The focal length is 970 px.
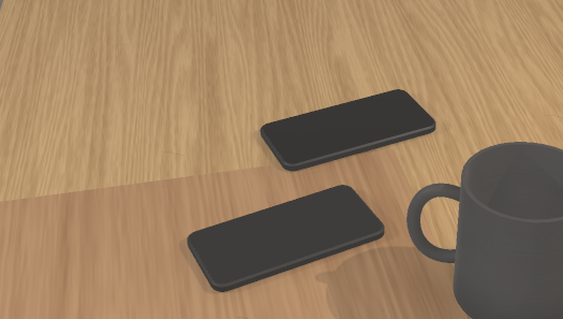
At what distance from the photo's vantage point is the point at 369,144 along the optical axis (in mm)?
860

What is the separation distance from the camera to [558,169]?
0.69m

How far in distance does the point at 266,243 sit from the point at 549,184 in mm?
219

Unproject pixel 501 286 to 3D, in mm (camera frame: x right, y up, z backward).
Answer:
(150, -86, -656)

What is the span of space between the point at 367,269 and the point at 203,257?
127mm

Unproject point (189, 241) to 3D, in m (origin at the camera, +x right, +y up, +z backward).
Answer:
(-0.073, -0.064, -0.764)

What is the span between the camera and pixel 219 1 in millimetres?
1120

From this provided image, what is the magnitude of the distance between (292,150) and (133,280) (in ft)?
0.64

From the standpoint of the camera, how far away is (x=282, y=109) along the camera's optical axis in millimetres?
929

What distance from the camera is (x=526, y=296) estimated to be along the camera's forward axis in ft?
2.15

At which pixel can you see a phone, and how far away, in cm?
[346,129], 87.9 cm

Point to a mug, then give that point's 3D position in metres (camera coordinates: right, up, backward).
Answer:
[515,252], at (0.154, -0.061, -0.635)

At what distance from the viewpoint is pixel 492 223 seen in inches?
24.85

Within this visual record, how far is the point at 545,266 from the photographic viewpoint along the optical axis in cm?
63.9

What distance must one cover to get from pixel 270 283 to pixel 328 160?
159 mm

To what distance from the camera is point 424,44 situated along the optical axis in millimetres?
1016
